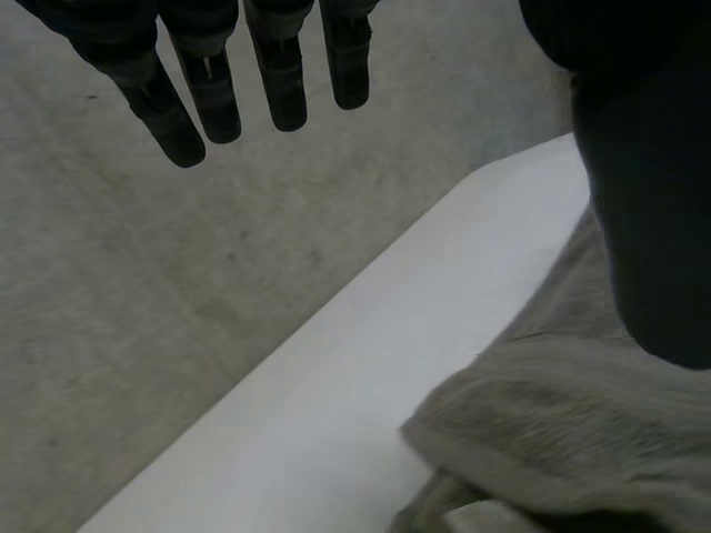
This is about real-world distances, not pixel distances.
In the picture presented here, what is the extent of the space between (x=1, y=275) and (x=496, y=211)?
24.54 inches

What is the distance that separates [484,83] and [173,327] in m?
0.860

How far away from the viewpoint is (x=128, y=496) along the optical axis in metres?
0.508

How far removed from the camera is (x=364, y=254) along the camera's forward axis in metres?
0.775

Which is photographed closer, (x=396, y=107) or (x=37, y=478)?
(x=37, y=478)

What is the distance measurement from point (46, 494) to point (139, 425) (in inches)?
4.47

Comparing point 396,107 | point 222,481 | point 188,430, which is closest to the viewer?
point 222,481

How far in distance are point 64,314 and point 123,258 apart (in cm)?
9.5

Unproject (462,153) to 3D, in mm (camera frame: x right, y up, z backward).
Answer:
(230, 253, -945)

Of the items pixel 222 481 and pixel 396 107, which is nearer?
pixel 222 481

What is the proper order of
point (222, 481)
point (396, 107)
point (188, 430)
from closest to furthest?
point (222, 481), point (188, 430), point (396, 107)

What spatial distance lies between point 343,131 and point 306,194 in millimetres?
148

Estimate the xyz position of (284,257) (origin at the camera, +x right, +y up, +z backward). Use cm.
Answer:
(-11.3, 2.1, -69.2)

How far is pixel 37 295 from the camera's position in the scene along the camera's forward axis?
1.672 feet

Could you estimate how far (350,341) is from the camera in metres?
0.522

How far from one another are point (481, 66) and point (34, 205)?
926mm

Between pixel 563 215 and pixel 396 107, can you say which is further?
pixel 396 107

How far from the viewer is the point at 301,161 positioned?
0.725m

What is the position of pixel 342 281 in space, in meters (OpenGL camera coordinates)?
(-0.024, -0.019, -0.744)

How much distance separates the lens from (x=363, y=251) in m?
0.775

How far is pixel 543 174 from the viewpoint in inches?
25.11

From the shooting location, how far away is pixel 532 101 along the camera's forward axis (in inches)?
43.88

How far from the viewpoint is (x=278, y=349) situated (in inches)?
25.61
